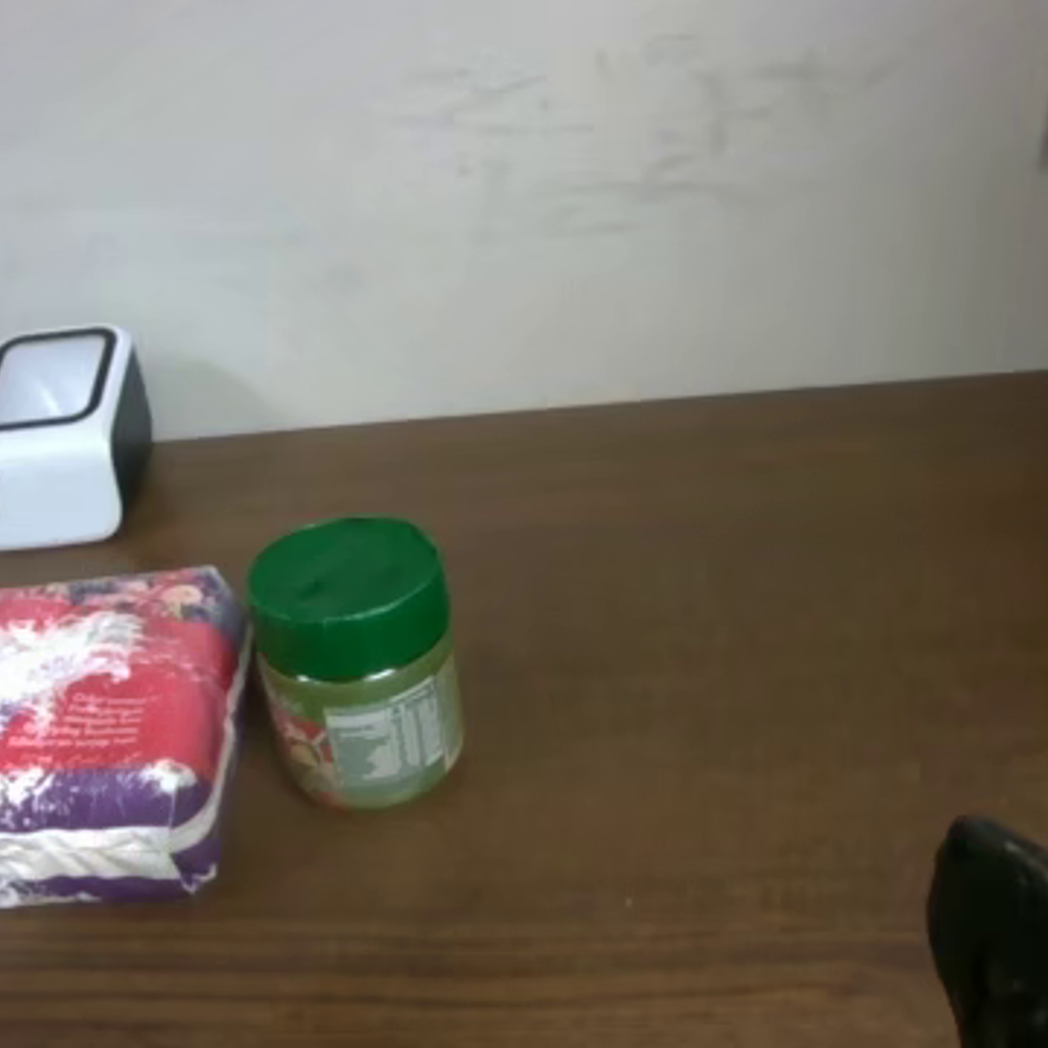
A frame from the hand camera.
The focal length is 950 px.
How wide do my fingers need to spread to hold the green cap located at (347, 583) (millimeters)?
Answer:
approximately 61 mm
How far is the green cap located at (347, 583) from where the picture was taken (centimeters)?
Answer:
approximately 30.7 cm
